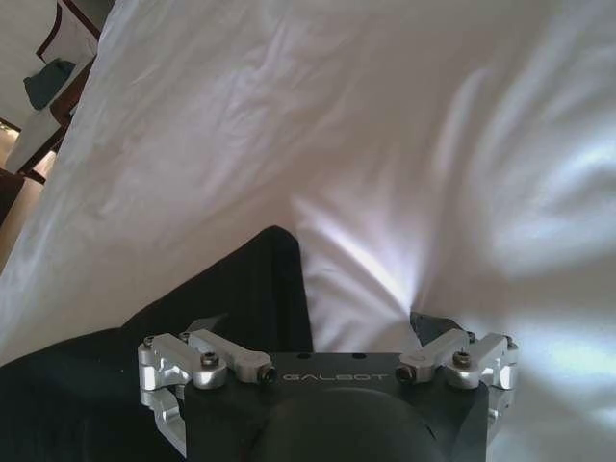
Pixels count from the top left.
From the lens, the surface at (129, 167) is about 51.2 cm away.
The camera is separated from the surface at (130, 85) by 69.6 cm.
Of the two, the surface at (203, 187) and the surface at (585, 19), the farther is the surface at (203, 187).
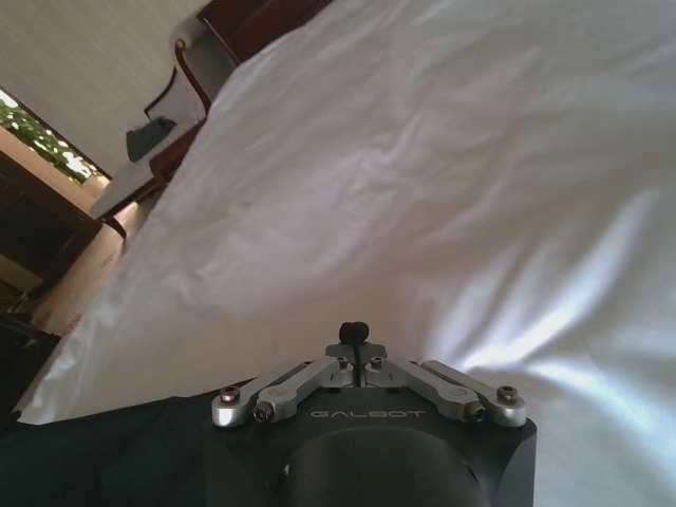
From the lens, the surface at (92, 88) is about 361.4 cm away.
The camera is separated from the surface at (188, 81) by 272.0 cm.
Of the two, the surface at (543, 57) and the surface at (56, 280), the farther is the surface at (56, 280).
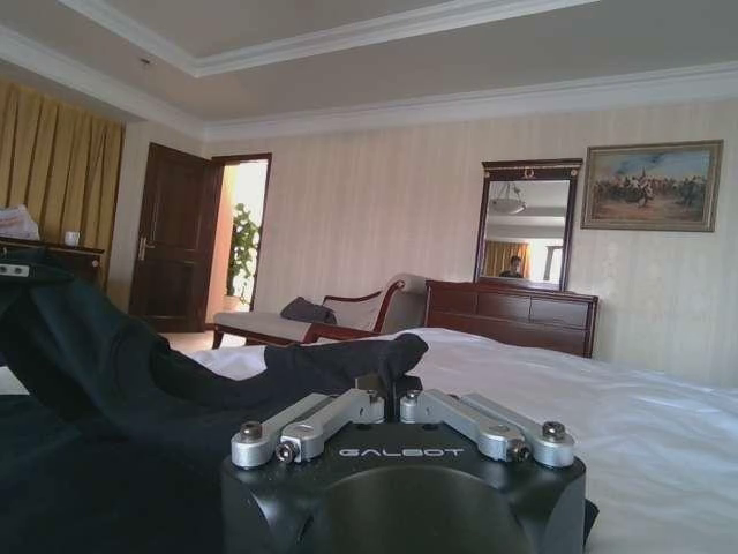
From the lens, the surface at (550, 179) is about 340.9 cm away.
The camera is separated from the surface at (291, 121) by 476.1 cm.
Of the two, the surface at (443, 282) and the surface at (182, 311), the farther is the surface at (182, 311).
